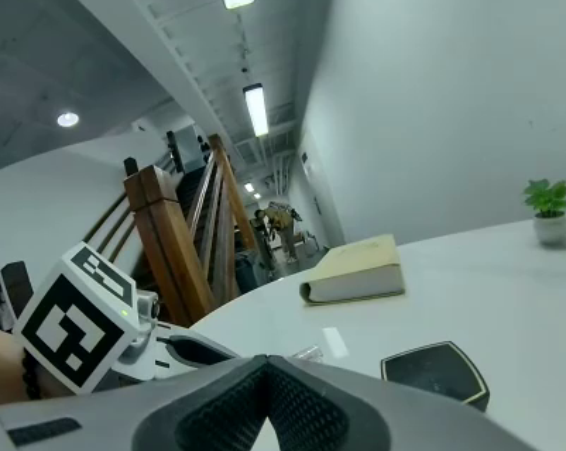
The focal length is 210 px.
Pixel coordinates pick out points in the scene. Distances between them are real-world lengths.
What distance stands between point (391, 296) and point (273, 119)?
3.827 m

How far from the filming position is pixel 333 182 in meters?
2.753

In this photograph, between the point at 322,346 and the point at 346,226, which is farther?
the point at 346,226

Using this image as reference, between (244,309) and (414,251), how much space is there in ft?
1.324

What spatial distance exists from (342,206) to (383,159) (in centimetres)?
129.3

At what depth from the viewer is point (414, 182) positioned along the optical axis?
1.164m

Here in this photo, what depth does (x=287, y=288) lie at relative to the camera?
0.490 meters

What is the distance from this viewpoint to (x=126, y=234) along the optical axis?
2.440 metres

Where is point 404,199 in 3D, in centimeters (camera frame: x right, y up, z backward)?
(80.6, 18.7, -132.7)

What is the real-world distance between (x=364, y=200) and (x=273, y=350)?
6.402ft

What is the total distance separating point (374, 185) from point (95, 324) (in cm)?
184.7

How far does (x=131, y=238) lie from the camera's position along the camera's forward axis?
100.23 inches

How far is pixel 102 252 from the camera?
6.275ft

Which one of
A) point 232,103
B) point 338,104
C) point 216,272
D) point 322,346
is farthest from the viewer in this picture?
point 232,103

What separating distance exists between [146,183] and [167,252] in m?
0.305

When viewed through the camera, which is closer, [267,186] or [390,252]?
[390,252]

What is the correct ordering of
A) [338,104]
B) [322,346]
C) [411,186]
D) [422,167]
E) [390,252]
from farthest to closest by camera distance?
1. [338,104]
2. [411,186]
3. [422,167]
4. [390,252]
5. [322,346]

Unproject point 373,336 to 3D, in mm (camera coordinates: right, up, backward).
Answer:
(102, -120, -207)

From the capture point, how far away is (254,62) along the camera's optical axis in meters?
2.100

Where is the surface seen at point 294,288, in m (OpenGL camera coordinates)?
(0.027, -0.144, -0.473)

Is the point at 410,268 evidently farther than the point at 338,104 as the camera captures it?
No

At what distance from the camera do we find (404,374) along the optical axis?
0.120m

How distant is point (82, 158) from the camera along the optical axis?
6.756 ft
